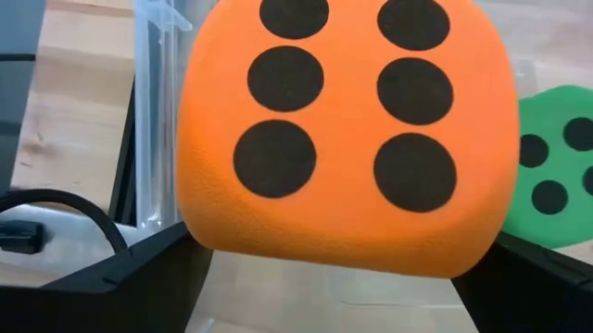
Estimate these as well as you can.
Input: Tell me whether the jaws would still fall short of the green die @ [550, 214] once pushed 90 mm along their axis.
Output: no
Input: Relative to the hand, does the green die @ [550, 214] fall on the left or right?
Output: right
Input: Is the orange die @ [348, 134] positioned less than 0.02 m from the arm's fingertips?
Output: no
